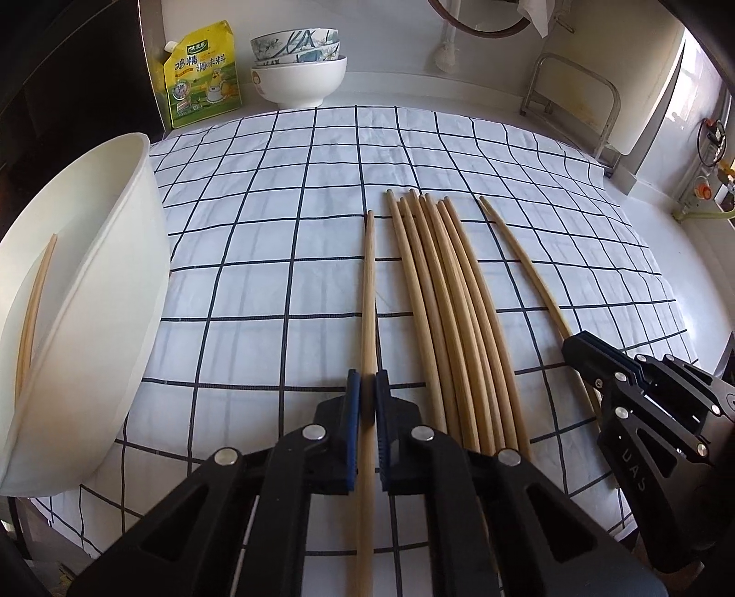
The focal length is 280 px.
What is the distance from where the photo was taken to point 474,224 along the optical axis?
0.641 feet

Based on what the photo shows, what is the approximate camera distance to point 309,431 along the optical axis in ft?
0.26

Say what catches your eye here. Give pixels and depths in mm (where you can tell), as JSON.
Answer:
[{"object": "tub", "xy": [87, 322]}, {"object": "single chopstick", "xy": [369, 294], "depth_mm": 153}, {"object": "checked cloth", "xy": [285, 193], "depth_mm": 202}]

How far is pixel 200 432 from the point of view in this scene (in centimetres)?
10.9

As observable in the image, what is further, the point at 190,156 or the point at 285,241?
the point at 190,156

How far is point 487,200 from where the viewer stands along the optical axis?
21.2 centimetres

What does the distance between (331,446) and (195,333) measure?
0.11 m

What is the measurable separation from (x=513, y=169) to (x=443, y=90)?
0.27 m

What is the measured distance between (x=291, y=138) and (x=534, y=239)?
25.6cm

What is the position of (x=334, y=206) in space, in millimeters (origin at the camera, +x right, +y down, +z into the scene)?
(-24, -74, 195)

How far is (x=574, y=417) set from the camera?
121 millimetres

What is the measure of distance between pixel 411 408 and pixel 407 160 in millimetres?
227

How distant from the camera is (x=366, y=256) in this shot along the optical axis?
0.17 m

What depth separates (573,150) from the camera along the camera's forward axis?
28.0 cm

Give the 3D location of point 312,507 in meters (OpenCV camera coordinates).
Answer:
(-0.024, 0.085, 0.097)

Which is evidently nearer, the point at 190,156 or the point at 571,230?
the point at 571,230

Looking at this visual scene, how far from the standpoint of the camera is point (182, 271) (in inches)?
6.28

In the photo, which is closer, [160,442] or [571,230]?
[160,442]
